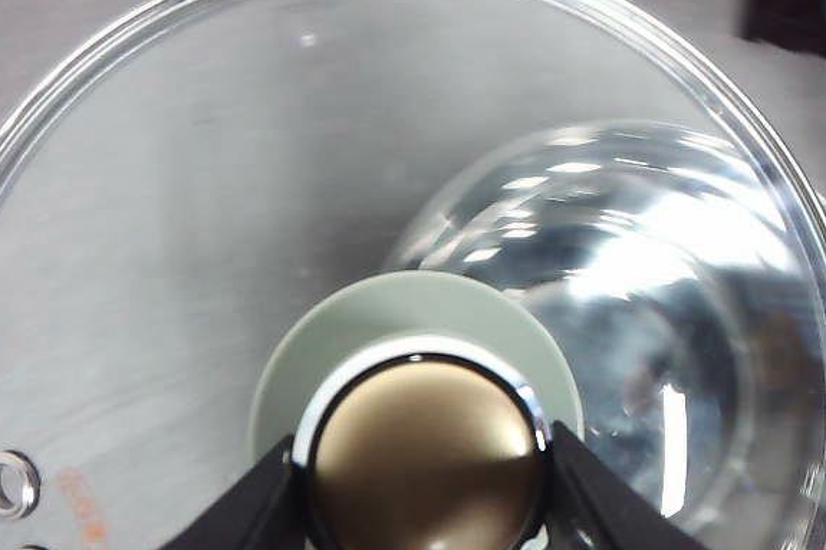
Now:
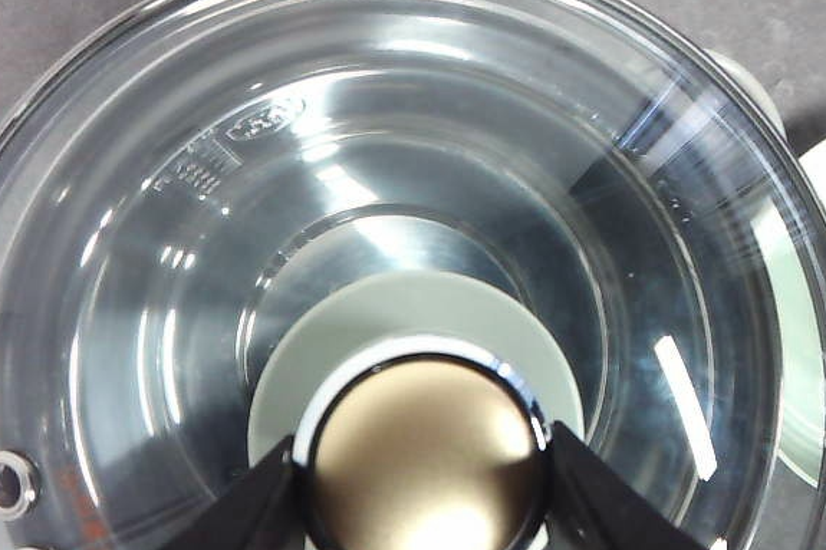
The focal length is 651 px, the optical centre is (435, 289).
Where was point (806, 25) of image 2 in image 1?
out of view
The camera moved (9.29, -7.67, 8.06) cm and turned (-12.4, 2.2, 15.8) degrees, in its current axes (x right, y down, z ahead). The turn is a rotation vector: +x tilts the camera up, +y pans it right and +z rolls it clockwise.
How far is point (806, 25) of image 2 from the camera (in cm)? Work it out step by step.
Same point in image 1: out of view, so can't triangulate
Estimated depth ~ 35.2 cm
